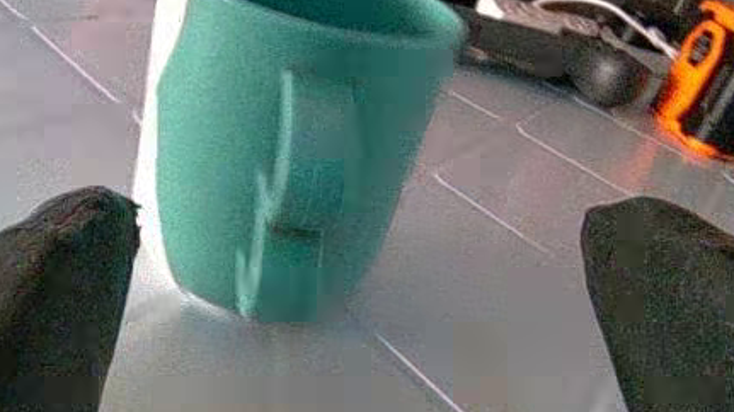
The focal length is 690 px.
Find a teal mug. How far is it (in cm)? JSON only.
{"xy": [307, 65], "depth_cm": 15.2}
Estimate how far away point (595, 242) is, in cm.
10.0
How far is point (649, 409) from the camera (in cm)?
8.4
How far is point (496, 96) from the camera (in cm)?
44.0
